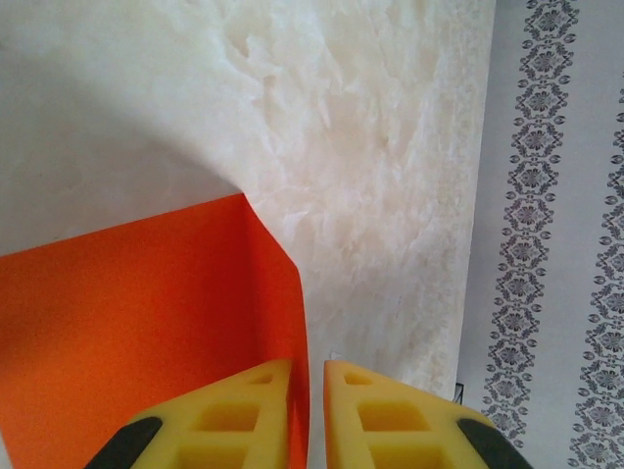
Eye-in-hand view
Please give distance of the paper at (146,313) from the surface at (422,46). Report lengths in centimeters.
About 31 cm, straight-line.
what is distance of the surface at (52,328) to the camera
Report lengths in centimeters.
Around 10 cm.
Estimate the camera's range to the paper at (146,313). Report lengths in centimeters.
The paper at (146,313) sits about 12 cm away.
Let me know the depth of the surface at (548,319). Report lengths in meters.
I'd say 0.61 m.
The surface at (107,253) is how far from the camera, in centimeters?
The camera is 11 cm from the surface at (107,253).
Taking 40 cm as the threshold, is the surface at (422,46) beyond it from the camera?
no
